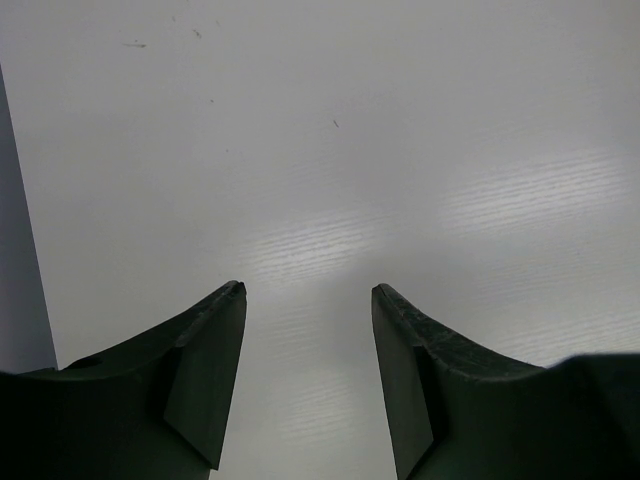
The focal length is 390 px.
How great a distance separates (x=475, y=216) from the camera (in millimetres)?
308

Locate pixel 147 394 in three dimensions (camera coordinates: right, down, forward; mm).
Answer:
(-31, 26, 69)

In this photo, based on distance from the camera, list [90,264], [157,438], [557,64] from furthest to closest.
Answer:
[90,264] > [557,64] > [157,438]

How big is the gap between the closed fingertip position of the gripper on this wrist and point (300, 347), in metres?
0.178

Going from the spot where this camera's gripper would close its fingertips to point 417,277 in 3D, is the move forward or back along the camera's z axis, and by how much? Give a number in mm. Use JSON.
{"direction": "forward", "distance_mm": 160}

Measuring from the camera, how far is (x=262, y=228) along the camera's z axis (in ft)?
1.057

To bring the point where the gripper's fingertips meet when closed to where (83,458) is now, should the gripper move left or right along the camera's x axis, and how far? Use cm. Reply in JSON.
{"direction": "left", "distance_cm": 2.9}

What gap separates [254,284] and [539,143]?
25.3cm

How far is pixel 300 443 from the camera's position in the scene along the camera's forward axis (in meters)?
0.312

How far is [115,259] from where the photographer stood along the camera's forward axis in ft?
1.088

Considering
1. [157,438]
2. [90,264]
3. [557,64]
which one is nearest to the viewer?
[157,438]

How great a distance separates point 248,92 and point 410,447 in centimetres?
30.8

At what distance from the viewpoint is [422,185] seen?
312mm

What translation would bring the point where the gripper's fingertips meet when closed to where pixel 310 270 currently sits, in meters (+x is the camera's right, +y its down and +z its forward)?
(-0.004, 0.004, 0.168)

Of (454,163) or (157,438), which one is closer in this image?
(157,438)

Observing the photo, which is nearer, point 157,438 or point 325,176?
point 157,438

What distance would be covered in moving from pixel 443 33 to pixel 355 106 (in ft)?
0.305

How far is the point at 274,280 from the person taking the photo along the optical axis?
319mm

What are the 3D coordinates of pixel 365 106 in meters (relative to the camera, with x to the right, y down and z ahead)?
(0.035, -0.114, 0.319)

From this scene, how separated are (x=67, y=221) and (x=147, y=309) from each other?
106mm

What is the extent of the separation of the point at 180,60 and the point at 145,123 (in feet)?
0.204

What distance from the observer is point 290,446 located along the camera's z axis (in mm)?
312

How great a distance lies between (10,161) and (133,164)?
0.119 m

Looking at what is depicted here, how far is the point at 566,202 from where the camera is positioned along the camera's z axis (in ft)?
0.991

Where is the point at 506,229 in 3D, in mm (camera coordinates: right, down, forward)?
(144, -13, 305)

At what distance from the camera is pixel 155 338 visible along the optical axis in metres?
0.090

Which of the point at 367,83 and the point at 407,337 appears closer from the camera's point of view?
the point at 407,337
